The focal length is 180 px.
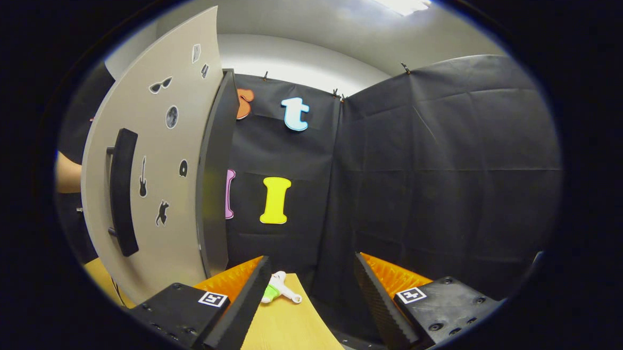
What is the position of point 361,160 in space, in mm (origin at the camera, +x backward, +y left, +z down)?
(-956, -291, -94)

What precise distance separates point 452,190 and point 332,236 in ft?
2.627

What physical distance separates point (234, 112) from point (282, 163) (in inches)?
18.65

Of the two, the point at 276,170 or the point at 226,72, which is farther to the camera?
the point at 276,170

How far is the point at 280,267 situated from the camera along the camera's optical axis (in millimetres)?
1007

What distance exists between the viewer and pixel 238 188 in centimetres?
91.1

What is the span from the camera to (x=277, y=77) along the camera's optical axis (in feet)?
3.531

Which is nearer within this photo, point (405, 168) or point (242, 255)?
point (405, 168)

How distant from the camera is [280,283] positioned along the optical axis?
0.580 meters

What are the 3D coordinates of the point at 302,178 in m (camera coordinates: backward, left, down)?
(-1.087, 0.058, 0.025)

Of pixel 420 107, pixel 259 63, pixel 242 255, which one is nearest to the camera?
pixel 420 107

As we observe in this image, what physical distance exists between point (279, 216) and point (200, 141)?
0.755 m

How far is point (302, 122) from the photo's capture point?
42.89 inches

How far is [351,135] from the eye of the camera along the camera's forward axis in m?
1.078

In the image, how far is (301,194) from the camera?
3.546 ft

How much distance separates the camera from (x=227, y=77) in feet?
1.355

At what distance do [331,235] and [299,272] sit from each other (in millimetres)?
419
